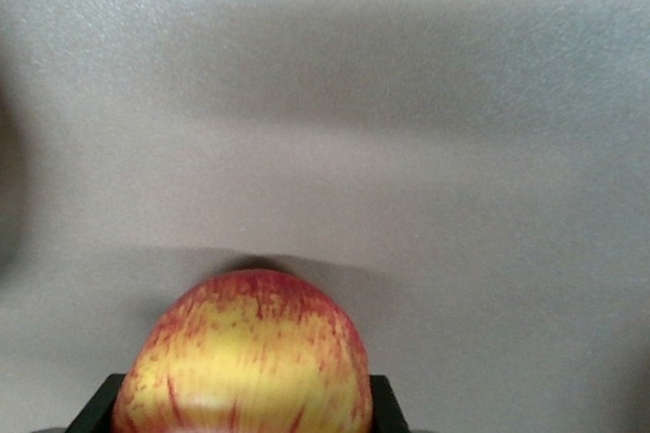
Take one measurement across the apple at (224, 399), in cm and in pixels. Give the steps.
Actual size ≈ 6.3 cm
Edges: (116, 399), (370, 399)
Size in pixels = 370 − 116 = 254 px
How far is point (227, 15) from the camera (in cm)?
14.3
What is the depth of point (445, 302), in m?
0.17
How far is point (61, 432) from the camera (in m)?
0.12
